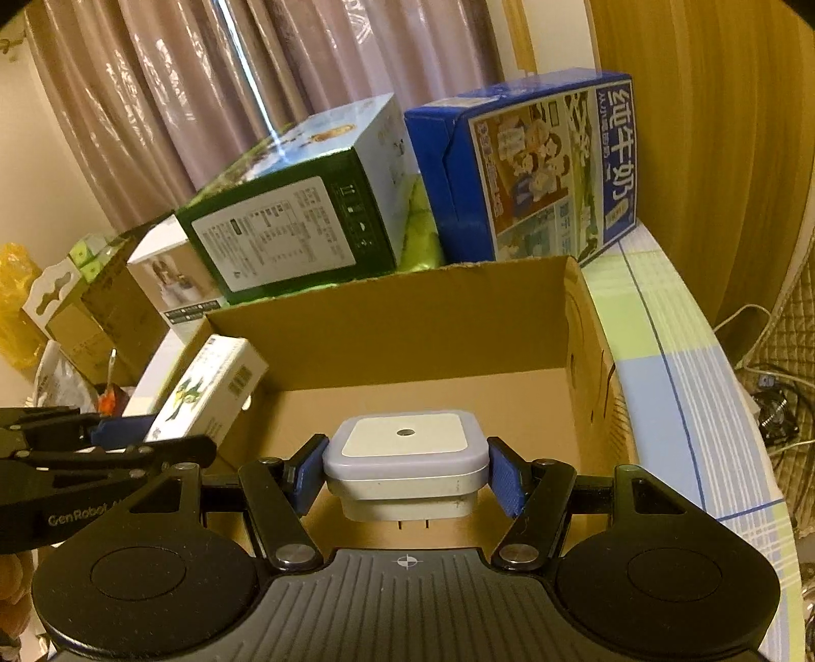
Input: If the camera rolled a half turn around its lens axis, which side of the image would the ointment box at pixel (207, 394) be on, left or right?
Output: right
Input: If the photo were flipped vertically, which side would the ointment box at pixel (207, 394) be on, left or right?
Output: left
